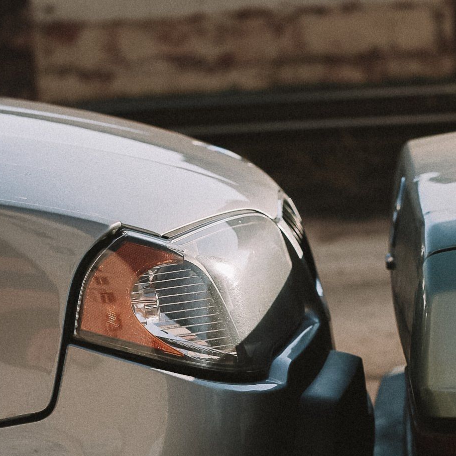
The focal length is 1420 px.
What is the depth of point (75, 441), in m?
1.889
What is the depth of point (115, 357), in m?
1.910
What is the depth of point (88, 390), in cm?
189.4
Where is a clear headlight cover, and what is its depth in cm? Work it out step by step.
Pixel: (196, 294)
Endpoints: (79, 304), (297, 286)
Apparent size = √((297 − 79)² + (304 − 286)²) = 219 px
Actual size ≈ 31.0 cm
Distance = focal length × actual size / apparent size = 1420 × 31.0 / 219 = 201.0 cm
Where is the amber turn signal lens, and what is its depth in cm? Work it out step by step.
Pixel: (117, 295)
Endpoints: (111, 338), (134, 243)
Apparent size = √((134 − 111)² + (338 − 243)²) = 98 px
Actual size ≈ 13.4 cm
Distance = focal length × actual size / apparent size = 1420 × 13.4 / 98 = 194.2 cm
